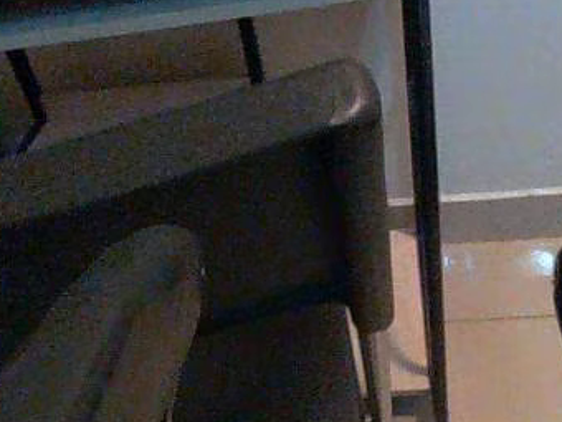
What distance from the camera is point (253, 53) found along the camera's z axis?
0.908 m

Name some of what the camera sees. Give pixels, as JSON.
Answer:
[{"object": "black chair", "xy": [119, 202]}]

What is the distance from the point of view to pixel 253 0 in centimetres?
50.1

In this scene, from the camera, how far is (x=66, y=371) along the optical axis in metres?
0.066

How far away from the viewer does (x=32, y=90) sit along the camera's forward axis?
0.970 meters

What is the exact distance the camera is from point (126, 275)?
0.267ft

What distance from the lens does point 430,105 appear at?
635mm

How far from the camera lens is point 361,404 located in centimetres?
47.2
